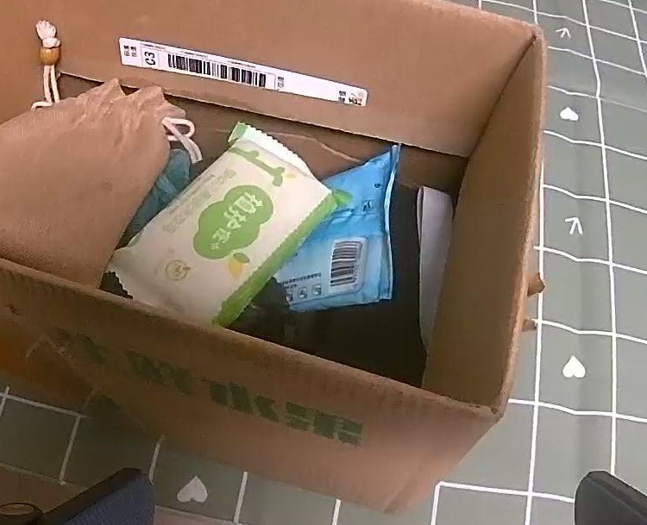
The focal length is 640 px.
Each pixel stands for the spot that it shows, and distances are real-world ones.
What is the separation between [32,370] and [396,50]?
213 millimetres

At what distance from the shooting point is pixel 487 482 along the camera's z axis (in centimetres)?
30.8

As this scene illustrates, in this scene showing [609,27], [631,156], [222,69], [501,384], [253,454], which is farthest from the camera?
[609,27]

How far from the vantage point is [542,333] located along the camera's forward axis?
1.153 ft

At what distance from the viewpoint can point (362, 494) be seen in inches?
10.86

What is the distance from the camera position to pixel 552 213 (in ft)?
1.292

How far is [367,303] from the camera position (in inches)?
11.19

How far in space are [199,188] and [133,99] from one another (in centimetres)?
7.9

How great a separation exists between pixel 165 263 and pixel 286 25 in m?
0.116

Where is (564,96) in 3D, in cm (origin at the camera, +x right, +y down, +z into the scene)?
(17.6, -12.6, 44.8)

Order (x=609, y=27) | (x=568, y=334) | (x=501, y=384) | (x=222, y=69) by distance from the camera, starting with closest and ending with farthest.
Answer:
1. (x=501, y=384)
2. (x=222, y=69)
3. (x=568, y=334)
4. (x=609, y=27)

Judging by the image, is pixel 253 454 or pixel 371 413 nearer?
pixel 371 413

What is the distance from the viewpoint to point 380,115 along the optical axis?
296 millimetres

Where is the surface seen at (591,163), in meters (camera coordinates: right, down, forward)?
(0.183, -0.071, 0.417)

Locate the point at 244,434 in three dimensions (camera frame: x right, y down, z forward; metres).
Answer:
(-0.031, 0.065, 0.242)

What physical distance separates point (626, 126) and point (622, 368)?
196mm

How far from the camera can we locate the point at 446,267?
0.941 feet

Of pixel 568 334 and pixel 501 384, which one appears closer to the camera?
pixel 501 384

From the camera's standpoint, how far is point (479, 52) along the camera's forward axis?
25.4cm

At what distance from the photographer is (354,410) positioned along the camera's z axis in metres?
0.182

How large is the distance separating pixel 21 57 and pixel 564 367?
33.9cm

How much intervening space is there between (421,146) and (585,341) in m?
0.150
